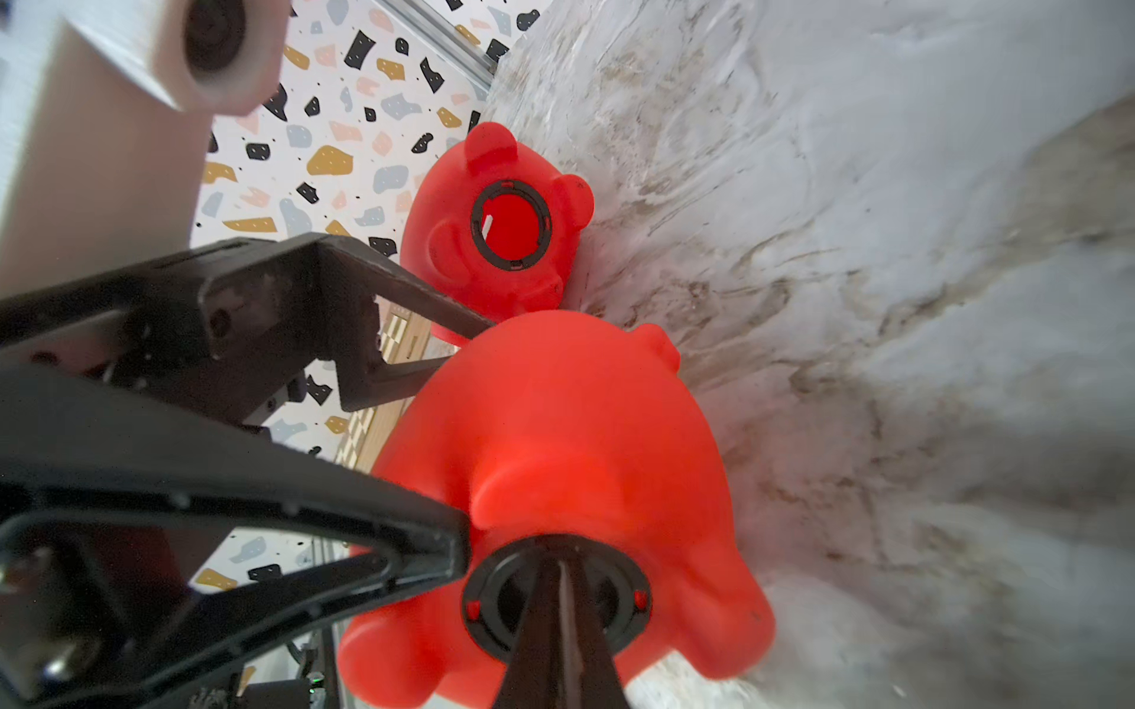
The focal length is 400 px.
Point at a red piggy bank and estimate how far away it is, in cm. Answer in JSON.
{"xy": [498, 215], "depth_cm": 21.4}
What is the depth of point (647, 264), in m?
0.209
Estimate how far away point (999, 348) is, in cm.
9.8
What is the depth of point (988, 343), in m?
0.100
